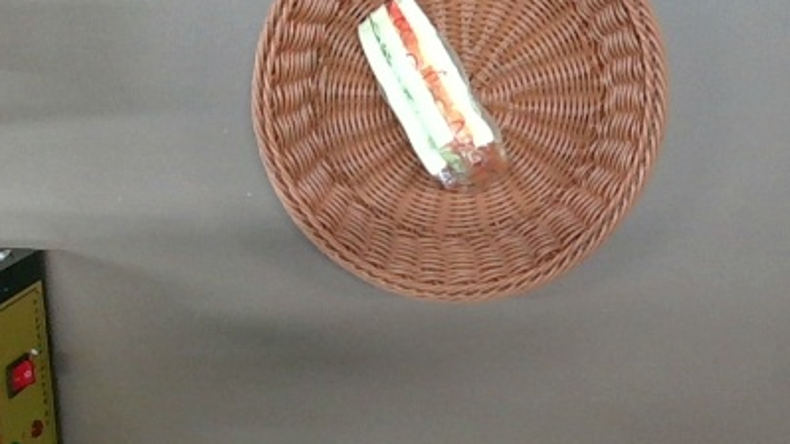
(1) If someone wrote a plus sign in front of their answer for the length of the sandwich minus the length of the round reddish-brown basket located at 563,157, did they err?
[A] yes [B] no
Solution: A
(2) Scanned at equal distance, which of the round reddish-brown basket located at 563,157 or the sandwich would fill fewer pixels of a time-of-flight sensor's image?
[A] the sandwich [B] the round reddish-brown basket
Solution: A
